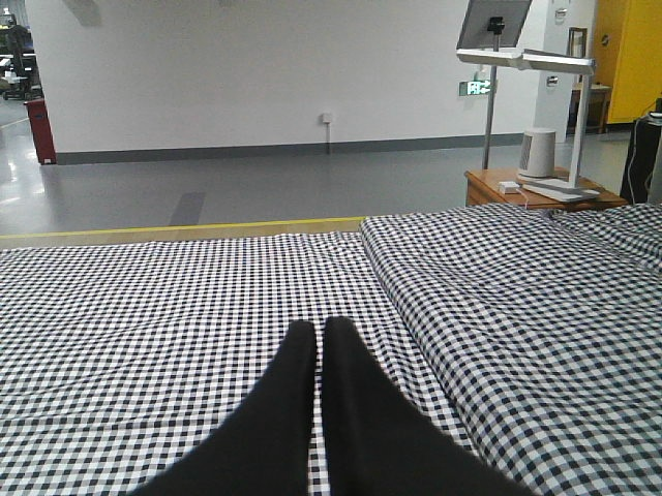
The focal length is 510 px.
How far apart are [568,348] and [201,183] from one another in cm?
337.3

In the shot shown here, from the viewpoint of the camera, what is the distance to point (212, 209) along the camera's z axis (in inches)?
130.61

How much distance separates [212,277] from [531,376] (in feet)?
2.43

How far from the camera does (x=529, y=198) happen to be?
5.619 ft

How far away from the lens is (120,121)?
441.8 centimetres

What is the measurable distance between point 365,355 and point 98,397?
0.85 metres

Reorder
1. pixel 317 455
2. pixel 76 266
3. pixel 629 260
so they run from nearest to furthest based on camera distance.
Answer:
1. pixel 317 455
2. pixel 629 260
3. pixel 76 266

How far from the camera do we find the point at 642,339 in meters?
0.79

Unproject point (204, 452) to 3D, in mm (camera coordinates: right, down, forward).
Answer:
(-15, 30, 69)

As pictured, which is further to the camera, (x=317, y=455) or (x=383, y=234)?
(x=383, y=234)

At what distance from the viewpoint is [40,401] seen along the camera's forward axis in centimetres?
82.6

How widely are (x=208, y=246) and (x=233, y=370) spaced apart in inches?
22.30

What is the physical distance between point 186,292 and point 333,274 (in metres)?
0.34

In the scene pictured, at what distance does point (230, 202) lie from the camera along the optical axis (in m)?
3.44

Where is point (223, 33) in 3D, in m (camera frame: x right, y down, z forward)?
(-0.773, -1.572, 4.187)

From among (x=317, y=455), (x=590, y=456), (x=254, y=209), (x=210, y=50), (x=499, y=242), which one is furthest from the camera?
(x=210, y=50)

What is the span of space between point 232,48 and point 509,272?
3.71 m

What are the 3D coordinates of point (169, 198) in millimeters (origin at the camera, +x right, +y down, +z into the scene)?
(-1032, -191, 3534)

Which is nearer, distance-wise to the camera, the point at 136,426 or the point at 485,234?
the point at 136,426

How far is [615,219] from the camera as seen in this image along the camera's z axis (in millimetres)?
1415

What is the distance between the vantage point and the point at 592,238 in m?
1.21

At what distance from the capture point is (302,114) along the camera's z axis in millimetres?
4463

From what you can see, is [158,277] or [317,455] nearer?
[317,455]
